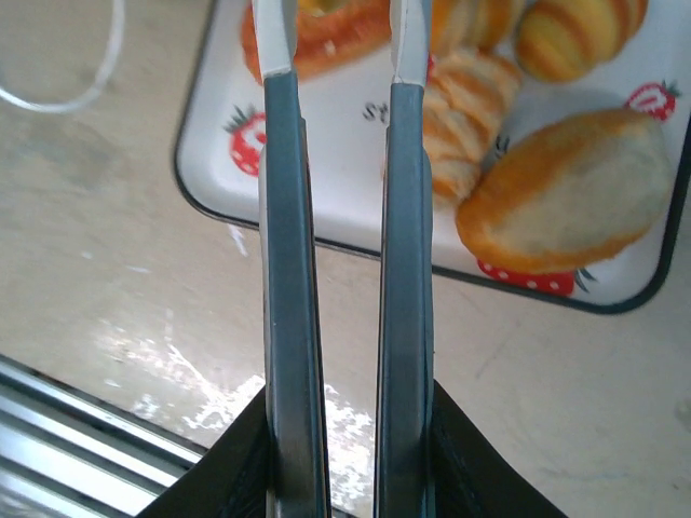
Query: Tell me the distance between the camera and the spot at (541, 160).
Result: roughly 0.256 meters
Query: Tell me the distance between the camera and the spot at (121, 314).
Result: roughly 0.308 meters
Query: Tell me the distance between the camera and the spot at (374, 390).
Result: roughly 0.307 meters
Query: Tell me the distance between the camera and the spot at (40, 313).
Result: roughly 0.308 meters
Query: Tell me the distance between the camera and the spot at (499, 473).
Result: roughly 0.060 meters
Query: Tell me the distance between the camera and the spot at (95, 119).
Result: roughly 0.311 meters
Query: Give me the range from the camera to the spot at (134, 375).
Result: roughly 0.307 meters
Query: What's the 3D distance the spot at (95, 119) to the spot at (499, 473)?
Result: roughly 0.351 meters
